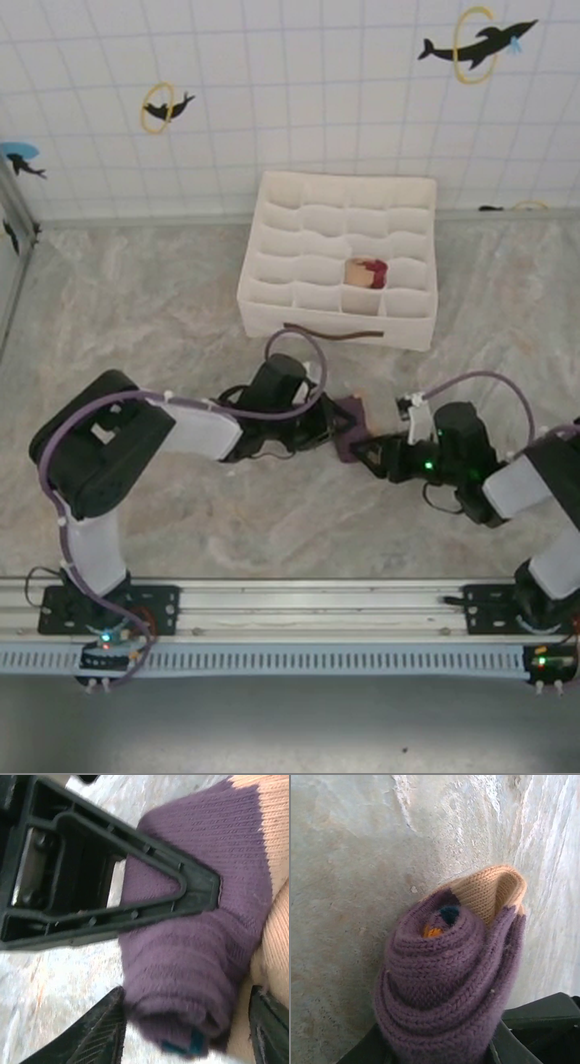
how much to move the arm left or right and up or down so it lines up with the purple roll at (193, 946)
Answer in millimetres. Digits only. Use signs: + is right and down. (2, -24)
